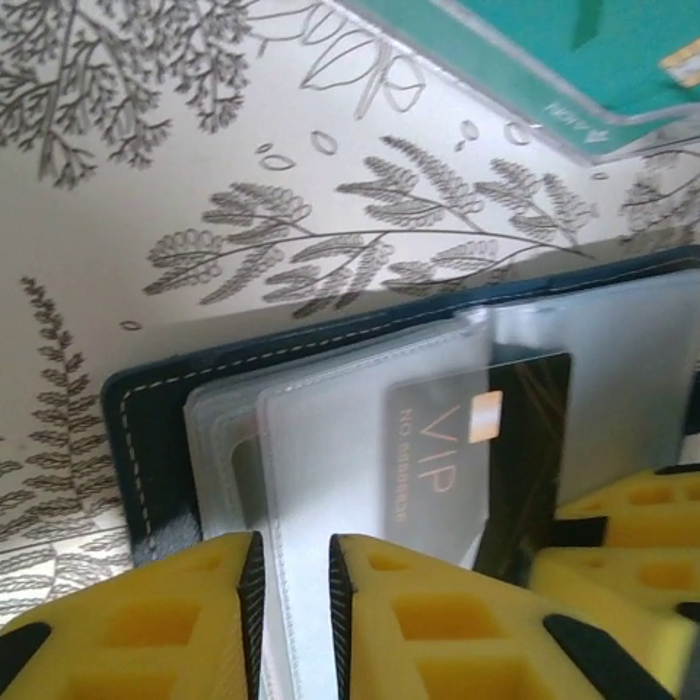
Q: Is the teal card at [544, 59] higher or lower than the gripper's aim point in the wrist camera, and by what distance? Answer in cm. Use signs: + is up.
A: +7.5
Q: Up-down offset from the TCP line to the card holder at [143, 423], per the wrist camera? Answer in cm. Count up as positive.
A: +1.6
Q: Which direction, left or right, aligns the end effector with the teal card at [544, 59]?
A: right
